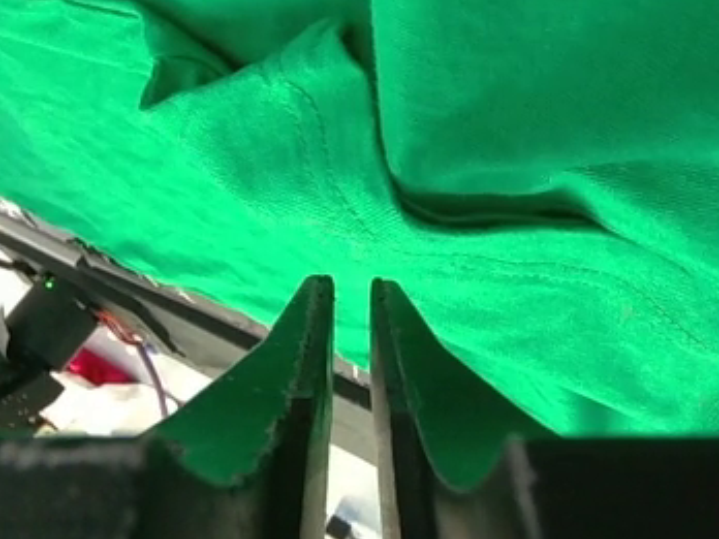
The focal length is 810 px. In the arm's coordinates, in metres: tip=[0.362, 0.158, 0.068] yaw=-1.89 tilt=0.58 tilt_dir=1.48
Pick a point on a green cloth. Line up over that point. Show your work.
Green cloth: at (569, 9)
Where the gripper would land: (413, 198)
Gap right in the image: about 0.016 m
Gap up in the image: about 0.047 m
Image right, in the arm's axes = (cos(yaw), sin(yaw)) = (cos(-1.89), sin(-1.89)) = (-0.314, -0.949)
Image up, in the arm's axes = (-sin(yaw), cos(yaw)) = (0.949, -0.314)
Move = gap right * image right + gap up * image up = 0.016 * (-0.314, -0.949) + 0.047 * (0.949, -0.314) = (0.040, -0.030) m
Goal = tip + move = (0.362, 0.158) + (0.040, -0.030) = (0.402, 0.128) m
Distance to move = sqrt(0.040^2 + (-0.030)^2) = 0.050 m
Lined up before moving (within 0.02 m)? 0.050 >= 0.02, so no
